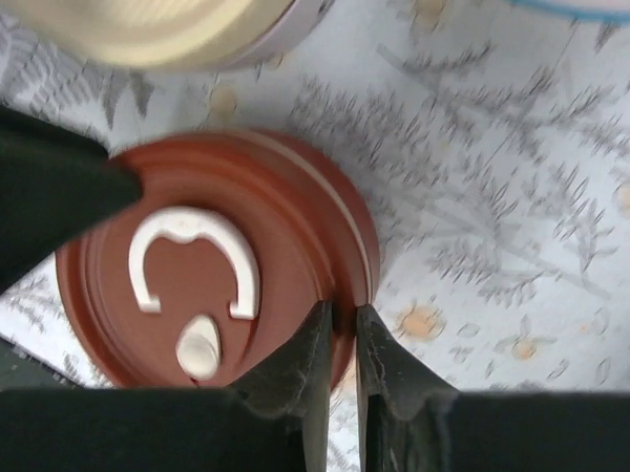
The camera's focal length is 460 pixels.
Input: Would a sideways shift to the camera's left take the gripper away from or toward the red lid at (195, 278)?
Output: toward
Input: After mirroring the image left-to-right, which would appear higher, the cream lid at (143, 34) or the red lid at (195, 278)?
Output: the cream lid
